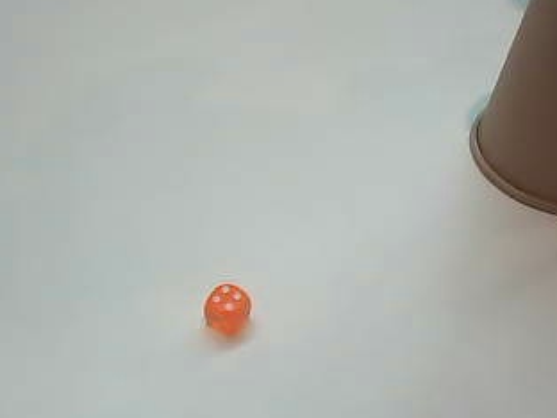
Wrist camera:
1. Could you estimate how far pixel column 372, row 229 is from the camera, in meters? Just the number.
0.296
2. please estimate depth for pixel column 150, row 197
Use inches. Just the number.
12.0
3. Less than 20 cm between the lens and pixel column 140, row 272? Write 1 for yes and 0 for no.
0
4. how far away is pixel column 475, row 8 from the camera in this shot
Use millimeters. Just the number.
402
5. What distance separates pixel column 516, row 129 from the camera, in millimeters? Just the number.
300
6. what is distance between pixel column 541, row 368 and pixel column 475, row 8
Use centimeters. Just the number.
20.8
